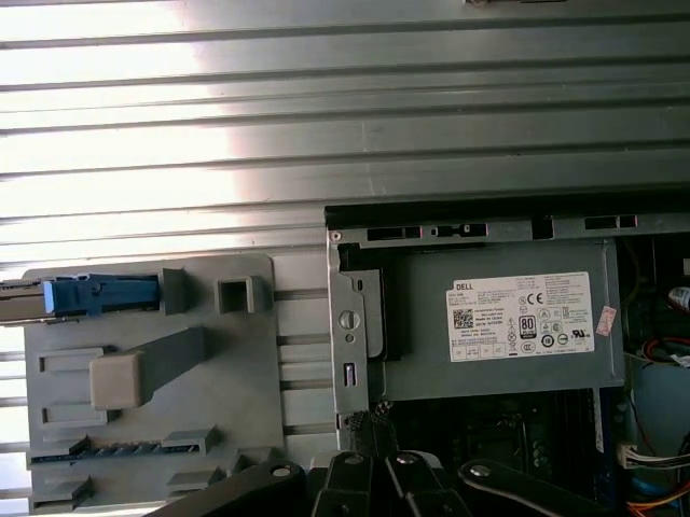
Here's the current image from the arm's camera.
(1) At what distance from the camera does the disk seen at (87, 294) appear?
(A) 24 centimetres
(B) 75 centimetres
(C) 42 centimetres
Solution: (A)
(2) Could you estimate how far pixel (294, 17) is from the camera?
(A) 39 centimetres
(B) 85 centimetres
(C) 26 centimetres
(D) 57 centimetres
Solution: (A)
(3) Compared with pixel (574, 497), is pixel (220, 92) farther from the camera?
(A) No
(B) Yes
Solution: (B)
